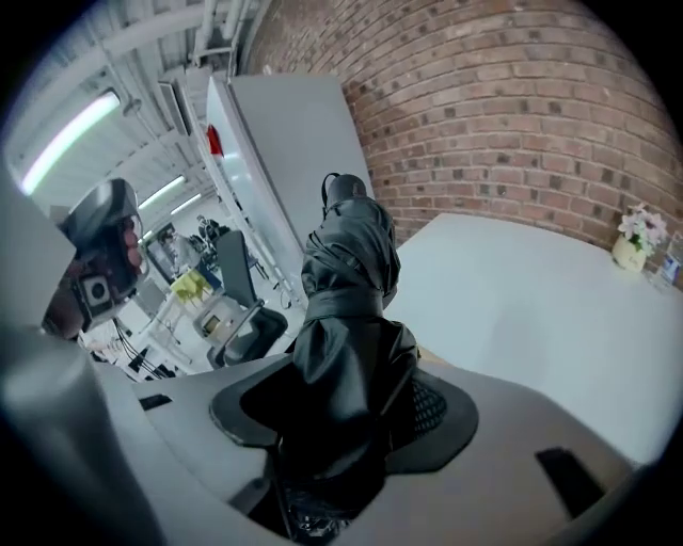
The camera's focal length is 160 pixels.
How far would I have to move to get from the point at column 408, row 315 to the point at column 294, row 331 in a straight line? [centimetres] Answer: 121
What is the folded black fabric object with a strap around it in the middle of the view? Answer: It is a folded black umbrella.
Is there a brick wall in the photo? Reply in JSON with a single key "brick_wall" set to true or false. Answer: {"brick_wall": true}
Say how far the umbrella at column 347, row 278 is from the point at column 481, row 242. [centimetres] Answer: 53
Estimate the camera's range to the point at column 408, row 315. [centimetres] Answer: 31
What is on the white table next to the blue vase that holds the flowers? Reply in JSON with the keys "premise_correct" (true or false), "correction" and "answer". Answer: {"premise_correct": false, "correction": "The vase holding the flowers is pale cream, not blue.", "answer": "A clear bottle with a blue label is next to it."}
If I'm looking through this camera, how far away is the umbrella at column 347, row 278? [centimetres] Answer: 10
